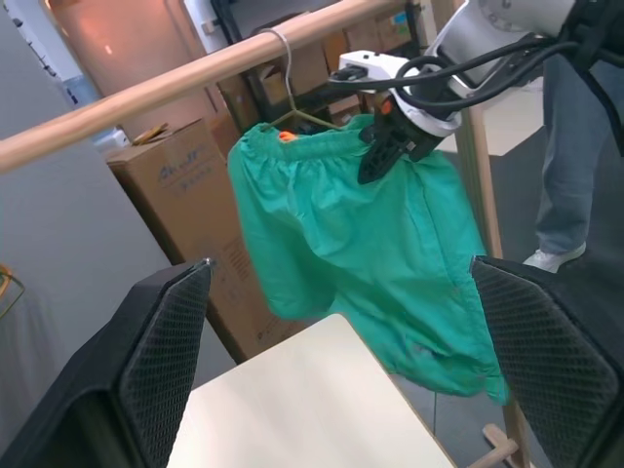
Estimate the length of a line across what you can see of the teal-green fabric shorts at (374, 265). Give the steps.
True size ≈ 30.2 cm
Edge pixels: (262, 285), (482, 246)
Size in pixels = √((482 − 262)² + (285 − 246)²) = 223 px
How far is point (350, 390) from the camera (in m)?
0.395
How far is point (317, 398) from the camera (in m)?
0.397
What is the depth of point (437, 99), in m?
0.317
